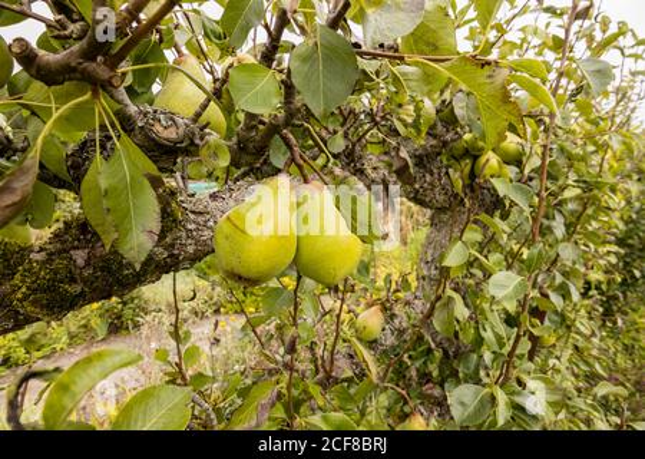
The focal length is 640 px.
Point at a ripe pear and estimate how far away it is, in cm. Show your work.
Position in the image: (257, 234)
Opposite edges: (235, 280), (285, 177)
Size in pixels = √((285 - 235)² + (280 - 177)²) = 114 px
Actual size ≈ 8.6 cm
Distance from the camera = focal length · actual size / size in pixels = 640 · 8.6 / 114 = 48.3 cm
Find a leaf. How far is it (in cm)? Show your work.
Position in the image: (131, 201)
Opposite edges: (122, 135), (139, 267)
Size in pixels = √((139 - 122)² + (267 - 135)²) = 133 px
Actual size ≈ 9.8 cm
Distance from the camera = focal length · actual size / size in pixels = 640 · 9.8 / 133 = 47.2 cm
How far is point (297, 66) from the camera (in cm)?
45.6
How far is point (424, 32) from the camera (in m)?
0.48
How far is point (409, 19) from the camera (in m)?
0.41
